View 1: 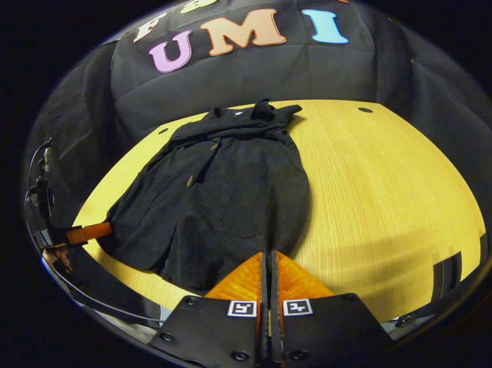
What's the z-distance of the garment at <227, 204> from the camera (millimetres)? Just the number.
218
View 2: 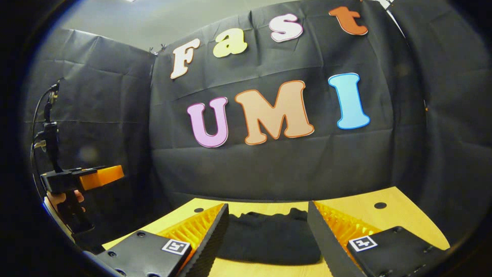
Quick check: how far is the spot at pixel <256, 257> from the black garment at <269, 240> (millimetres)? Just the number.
76
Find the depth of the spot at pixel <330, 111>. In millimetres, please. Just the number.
669
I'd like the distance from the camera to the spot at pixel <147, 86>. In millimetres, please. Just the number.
1112
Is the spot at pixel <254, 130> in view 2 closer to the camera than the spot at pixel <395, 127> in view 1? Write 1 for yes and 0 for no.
0
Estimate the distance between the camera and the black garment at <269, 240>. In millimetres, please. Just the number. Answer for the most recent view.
400
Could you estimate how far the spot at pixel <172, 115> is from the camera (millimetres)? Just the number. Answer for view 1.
816
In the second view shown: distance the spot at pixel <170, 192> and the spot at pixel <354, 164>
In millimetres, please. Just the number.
1173
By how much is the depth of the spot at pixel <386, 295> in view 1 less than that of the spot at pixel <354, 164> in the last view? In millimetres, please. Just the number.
533
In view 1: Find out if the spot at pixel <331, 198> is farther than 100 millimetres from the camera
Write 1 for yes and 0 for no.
1
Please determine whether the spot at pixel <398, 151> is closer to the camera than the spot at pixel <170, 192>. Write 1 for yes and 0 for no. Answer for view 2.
1
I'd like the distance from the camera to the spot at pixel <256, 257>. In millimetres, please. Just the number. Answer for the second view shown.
348
